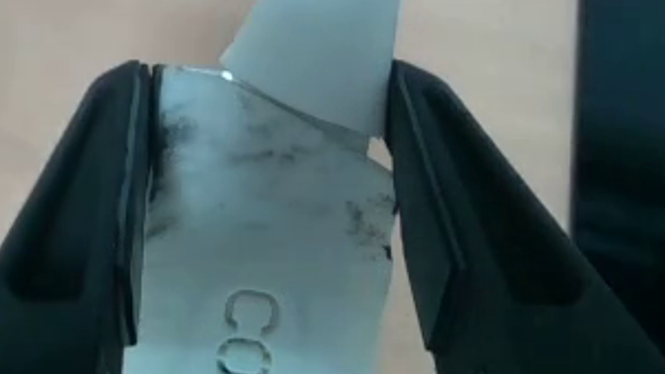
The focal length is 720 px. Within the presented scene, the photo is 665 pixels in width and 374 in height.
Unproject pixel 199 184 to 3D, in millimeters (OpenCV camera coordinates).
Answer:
(-22, 0, 120)

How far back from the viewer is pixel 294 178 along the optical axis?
0.404 feet

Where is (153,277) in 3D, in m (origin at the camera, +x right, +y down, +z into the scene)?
(-0.031, 0.015, 0.122)

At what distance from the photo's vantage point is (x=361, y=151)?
0.126 meters

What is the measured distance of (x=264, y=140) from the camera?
121 millimetres

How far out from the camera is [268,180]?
12.2 cm

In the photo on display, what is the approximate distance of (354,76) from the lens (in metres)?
0.125

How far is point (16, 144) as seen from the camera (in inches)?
17.03

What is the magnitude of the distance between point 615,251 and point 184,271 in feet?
1.250

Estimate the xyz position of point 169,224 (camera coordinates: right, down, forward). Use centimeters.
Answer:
(-2.8, 0.6, 12.0)

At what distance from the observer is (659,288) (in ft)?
1.482

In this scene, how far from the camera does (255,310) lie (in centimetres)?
12.7

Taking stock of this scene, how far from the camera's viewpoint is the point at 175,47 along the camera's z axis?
18.40 inches

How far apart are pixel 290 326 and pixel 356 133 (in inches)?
1.39
